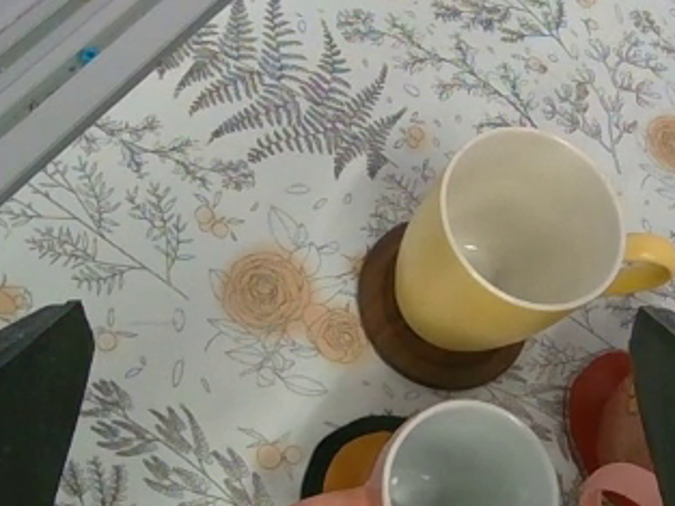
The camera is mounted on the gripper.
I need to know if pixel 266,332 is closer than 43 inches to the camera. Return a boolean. True
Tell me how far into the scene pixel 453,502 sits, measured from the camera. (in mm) ~410 millimeters.
